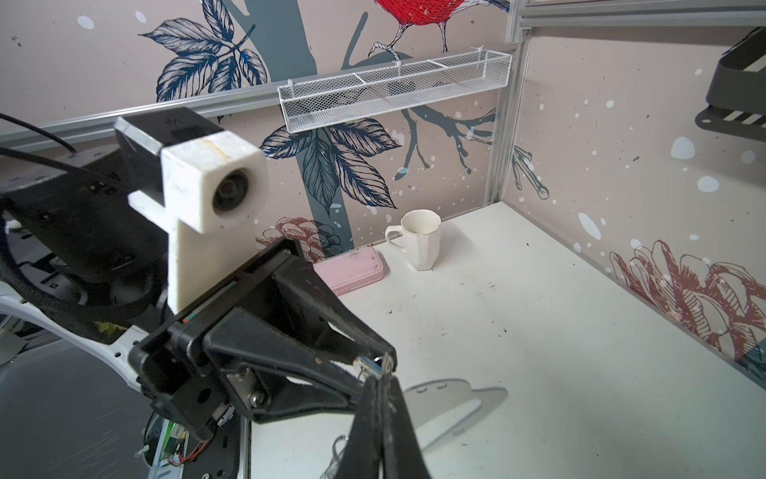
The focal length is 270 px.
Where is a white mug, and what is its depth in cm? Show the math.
Position in the image: (416, 242)
Opposite edges: (403, 253), (440, 217)
Size in the image = sqrt((440 - 403)^2 + (253 - 217)^2) = 52 px
True size ≈ 10.7 cm
Distance = focal length * true size / size in the image = 270 * 10.7 / 52 = 55.6 cm
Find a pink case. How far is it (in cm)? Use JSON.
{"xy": [352, 270], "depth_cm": 60.2}
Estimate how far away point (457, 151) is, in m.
0.729
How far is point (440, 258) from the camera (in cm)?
63.7
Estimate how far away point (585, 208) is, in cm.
59.6
